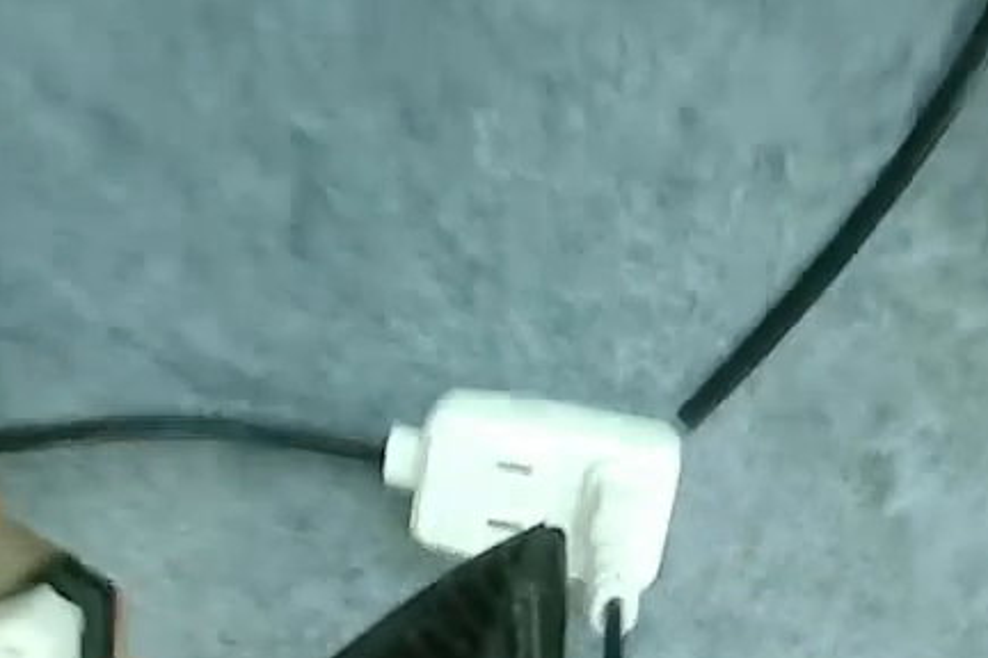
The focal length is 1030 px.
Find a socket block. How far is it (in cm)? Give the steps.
Pixel: (540, 480)
Edge pixels: (385, 476), (667, 532)
Size in the image = sqrt((667 - 385)**2 + (532 - 476)**2) = 288 px
True size ~ 5.8 cm
Depth = focal length * true size / size in the image = 1030 * 5.8 / 288 = 20.7 cm
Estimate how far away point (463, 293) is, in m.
0.201
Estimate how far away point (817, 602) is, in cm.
21.9
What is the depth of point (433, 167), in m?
0.194
